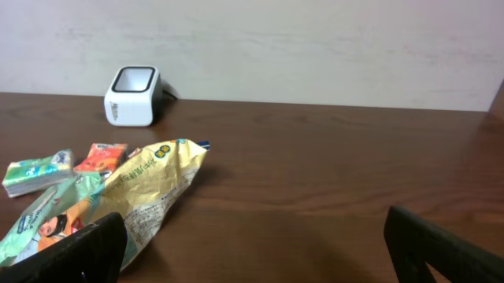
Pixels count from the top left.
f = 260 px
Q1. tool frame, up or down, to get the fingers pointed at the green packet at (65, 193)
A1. down

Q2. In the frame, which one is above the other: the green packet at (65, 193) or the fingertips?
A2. the green packet at (65, 193)

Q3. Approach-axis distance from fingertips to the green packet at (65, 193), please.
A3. 6.1 inches

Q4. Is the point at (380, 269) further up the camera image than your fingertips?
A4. no

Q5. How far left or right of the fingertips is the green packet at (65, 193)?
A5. 8.0 inches left

